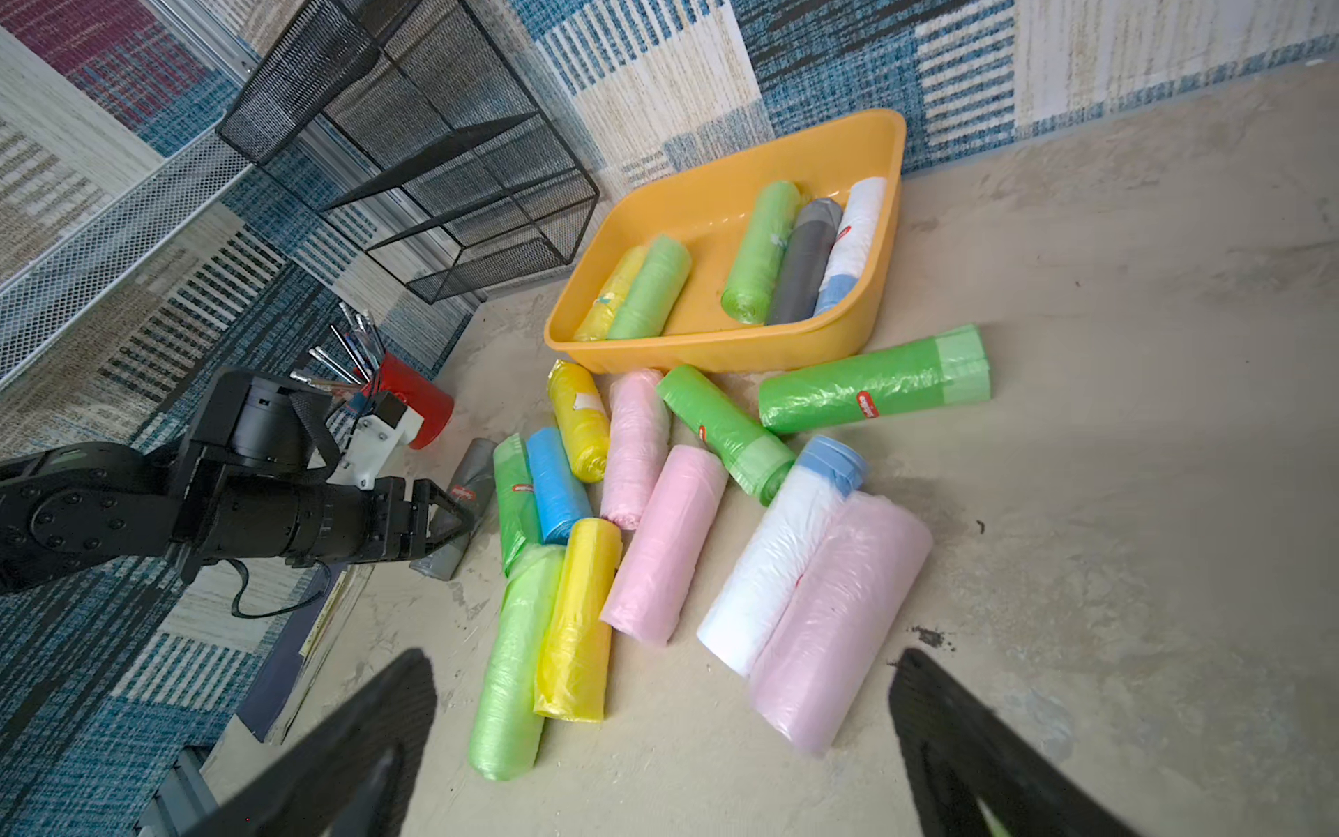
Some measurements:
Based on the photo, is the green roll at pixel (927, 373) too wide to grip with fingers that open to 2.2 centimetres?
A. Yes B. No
A. Yes
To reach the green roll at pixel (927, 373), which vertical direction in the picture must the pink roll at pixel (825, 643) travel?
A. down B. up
B. up
